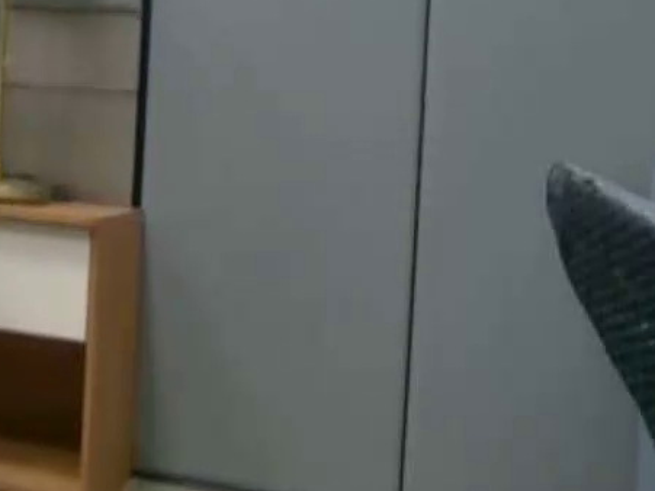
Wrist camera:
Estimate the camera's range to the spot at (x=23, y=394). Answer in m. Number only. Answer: 1.41
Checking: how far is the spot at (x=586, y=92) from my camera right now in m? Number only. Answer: 1.40
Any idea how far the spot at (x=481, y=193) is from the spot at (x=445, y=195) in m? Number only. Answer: 0.07
